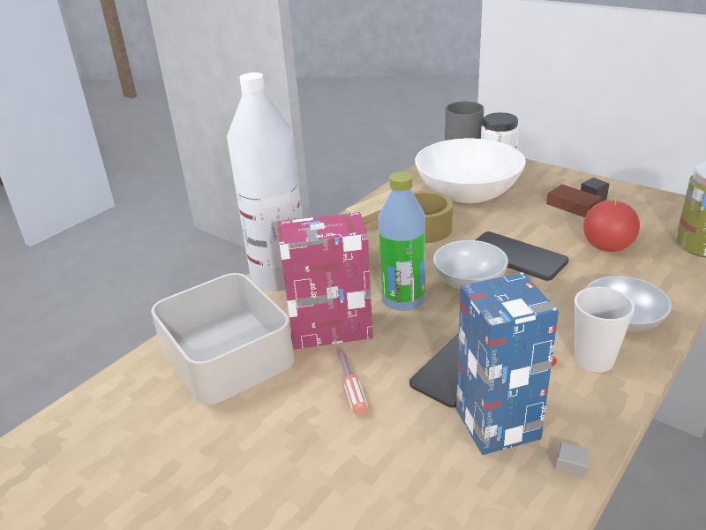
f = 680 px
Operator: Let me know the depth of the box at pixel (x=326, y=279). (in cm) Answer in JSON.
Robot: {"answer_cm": 84.2}
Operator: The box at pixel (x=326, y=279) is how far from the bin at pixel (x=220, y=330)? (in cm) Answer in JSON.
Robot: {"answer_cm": 19.0}
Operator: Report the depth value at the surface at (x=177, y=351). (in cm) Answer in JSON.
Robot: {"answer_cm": 81.3}
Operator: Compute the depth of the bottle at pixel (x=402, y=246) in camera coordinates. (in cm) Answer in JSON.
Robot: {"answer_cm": 89.4}
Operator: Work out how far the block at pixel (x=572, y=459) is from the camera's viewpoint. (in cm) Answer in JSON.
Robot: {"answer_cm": 69.2}
